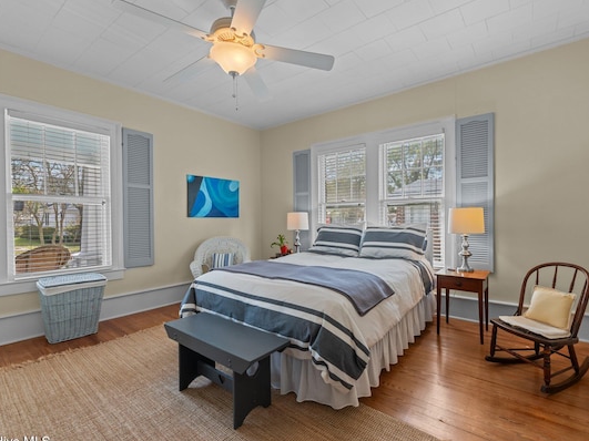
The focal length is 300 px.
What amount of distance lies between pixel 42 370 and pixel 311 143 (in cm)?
407

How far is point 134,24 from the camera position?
264cm

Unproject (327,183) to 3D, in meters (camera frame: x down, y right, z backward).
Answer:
(-0.57, 0.52, -4.70)

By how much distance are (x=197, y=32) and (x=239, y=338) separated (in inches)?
79.9

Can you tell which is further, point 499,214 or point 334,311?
point 499,214

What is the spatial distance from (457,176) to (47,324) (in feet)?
14.9

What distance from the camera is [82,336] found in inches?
126

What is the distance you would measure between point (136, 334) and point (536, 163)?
4.43 meters

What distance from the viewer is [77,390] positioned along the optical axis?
2181 millimetres

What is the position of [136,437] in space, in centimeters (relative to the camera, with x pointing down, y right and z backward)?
(121, -87, -170)

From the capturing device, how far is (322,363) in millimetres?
1762

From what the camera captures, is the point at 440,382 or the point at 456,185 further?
the point at 456,185

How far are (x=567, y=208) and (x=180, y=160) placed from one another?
180 inches

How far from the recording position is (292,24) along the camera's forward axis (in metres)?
2.60

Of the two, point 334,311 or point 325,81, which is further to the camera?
point 325,81

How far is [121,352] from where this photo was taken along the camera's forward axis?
2770 millimetres

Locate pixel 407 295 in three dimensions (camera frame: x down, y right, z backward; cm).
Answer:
(65, 98, -257)

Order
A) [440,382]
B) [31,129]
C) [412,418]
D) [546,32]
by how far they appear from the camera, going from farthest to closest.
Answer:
[31,129] > [546,32] > [440,382] > [412,418]

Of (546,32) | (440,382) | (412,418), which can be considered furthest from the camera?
(546,32)

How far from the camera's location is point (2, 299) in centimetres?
301

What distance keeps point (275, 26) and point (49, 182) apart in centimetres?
282

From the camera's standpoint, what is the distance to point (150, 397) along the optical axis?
207 cm

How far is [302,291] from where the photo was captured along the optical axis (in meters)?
2.05
